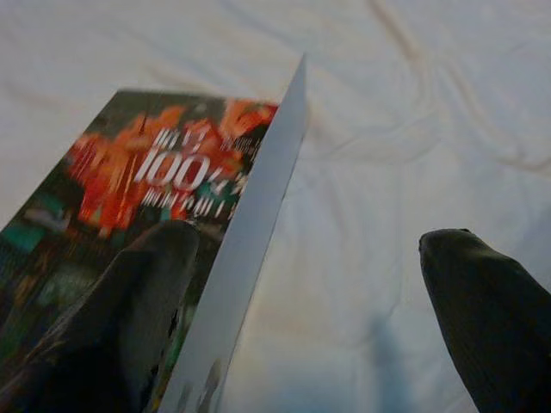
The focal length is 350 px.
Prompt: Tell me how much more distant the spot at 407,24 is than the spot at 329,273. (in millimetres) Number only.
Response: 115

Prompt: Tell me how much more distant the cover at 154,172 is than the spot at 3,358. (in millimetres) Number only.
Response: 44

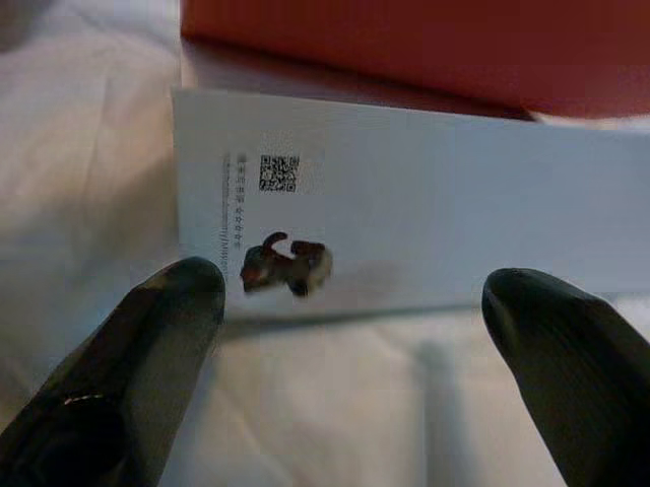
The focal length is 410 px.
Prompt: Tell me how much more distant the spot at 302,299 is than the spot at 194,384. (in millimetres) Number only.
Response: 34

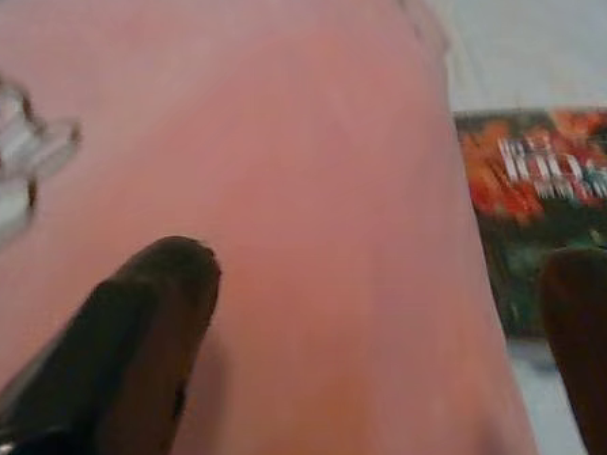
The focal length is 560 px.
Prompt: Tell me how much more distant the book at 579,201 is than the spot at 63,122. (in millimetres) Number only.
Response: 129

